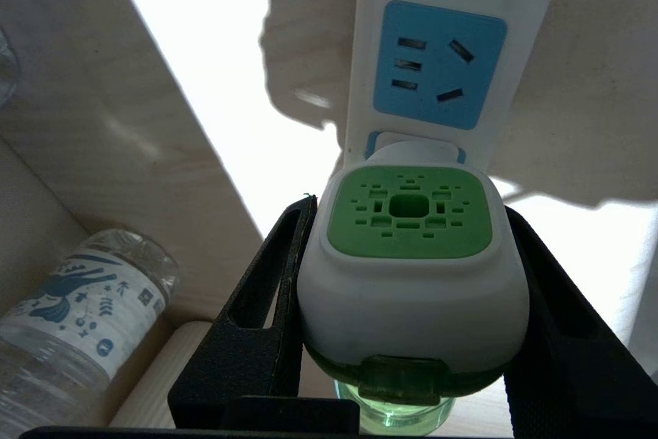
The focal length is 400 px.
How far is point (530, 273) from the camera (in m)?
0.090
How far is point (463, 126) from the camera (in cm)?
11.6
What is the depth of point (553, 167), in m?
0.161
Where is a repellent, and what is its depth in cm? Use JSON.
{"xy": [411, 255], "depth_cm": 7.8}
